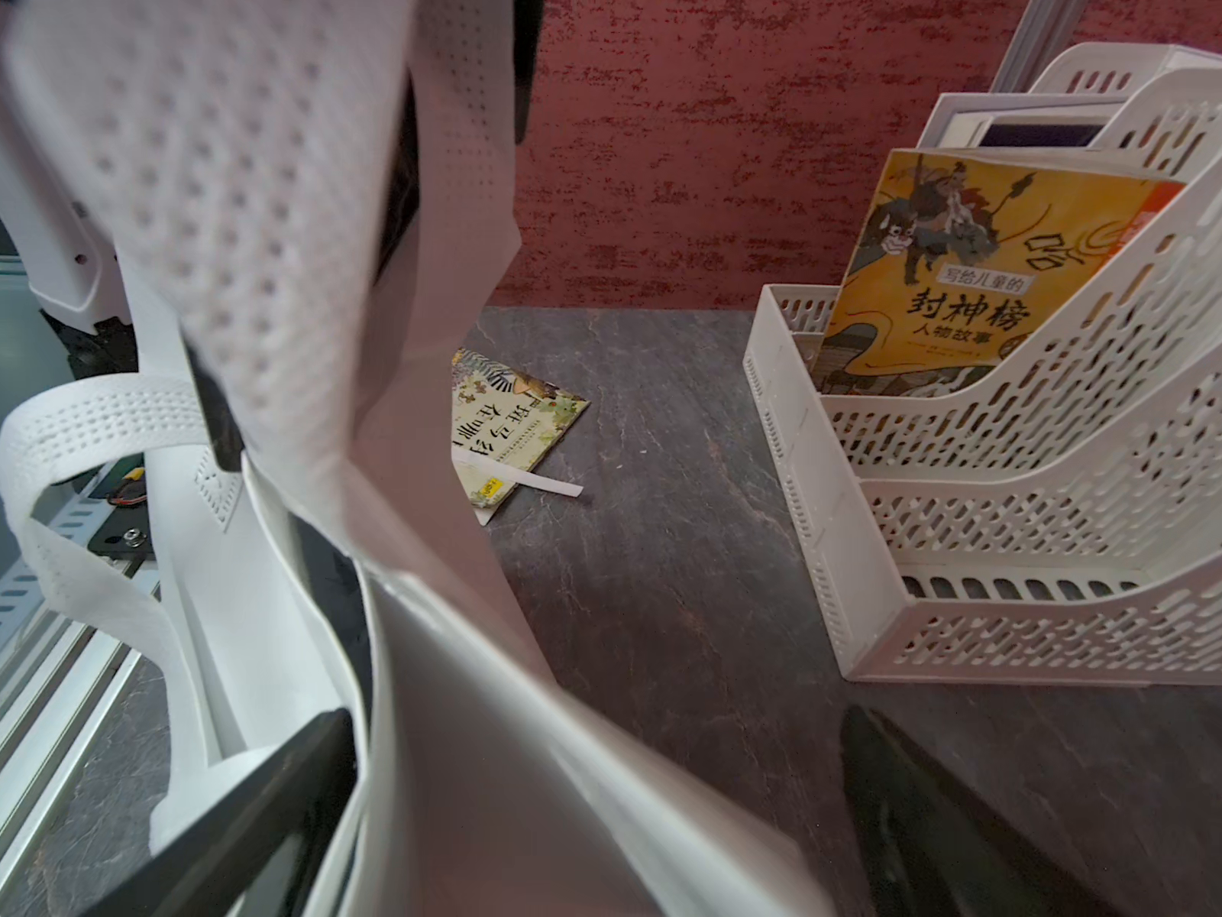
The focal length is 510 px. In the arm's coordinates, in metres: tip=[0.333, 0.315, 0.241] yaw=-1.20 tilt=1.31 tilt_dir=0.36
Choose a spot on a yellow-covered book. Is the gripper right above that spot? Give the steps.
Yellow-covered book: pixel (984, 240)
Going straight down, the gripper lands: below the image
Error right in the image ≈ 0.252 m
Error up in the image ≈ 0.300 m
Image right, in the arm's axes = (cos(yaw), sin(yaw)) = (cos(-1.20), sin(-1.20)) = (0.362, -0.932)
Image up, in the arm's axes = (-sin(yaw), cos(yaw)) = (0.932, 0.362)
Move = error right × image right + error up × image up = 0.252 × (0.362, -0.932) + 0.300 × (0.932, 0.362) = (0.371, -0.126) m
New position = tip + move = (0.333, 0.315) + (0.371, -0.126) = (0.704, 0.189) m
Distance to move = √(0.371² + (-0.126)²) = 0.392 m
Lined up (within 0.02 m)? 0.392 ≥ 0.02, so no
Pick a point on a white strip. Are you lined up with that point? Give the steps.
White strip: pixel (500, 472)
Going straight down, the gripper lands: below the image
Error right in the image ≈ -0.072 m
Error up in the image ≈ 0.277 m
Image right, in the arm's axes = (cos(yaw), sin(yaw)) = (cos(-1.20), sin(-1.20)) = (0.362, -0.932)
Image up, in the arm's axes = (-sin(yaw), cos(yaw)) = (0.932, 0.362)
Move = error right × image right + error up × image up = -0.072 × (0.362, -0.932) + 0.277 × (0.932, 0.362) = (0.232, 0.167) m
New position = tip + move = (0.333, 0.315) + (0.232, 0.167) = (0.565, 0.482) m
Distance to move = √(0.232² + 0.167²) = 0.286 m
Lined up (within 0.02 m)? 0.286 ≥ 0.02, so no
